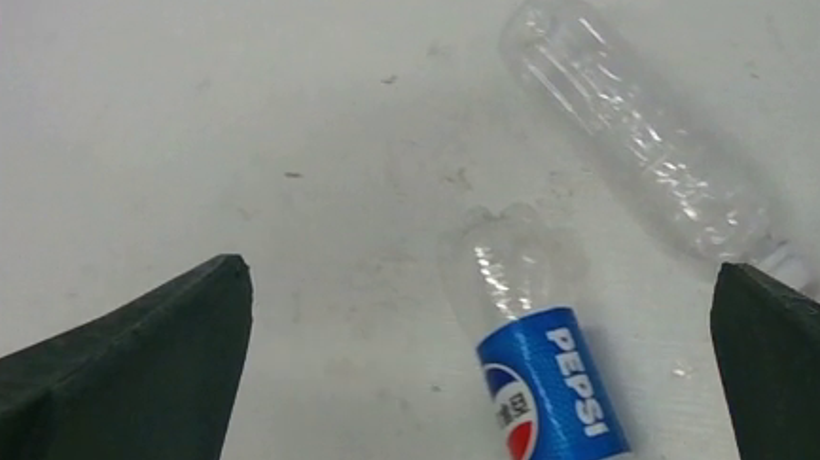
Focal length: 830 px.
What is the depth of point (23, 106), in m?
0.69
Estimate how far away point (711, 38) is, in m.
0.49
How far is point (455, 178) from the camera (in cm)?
51.6
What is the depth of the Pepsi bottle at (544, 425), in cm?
40.4
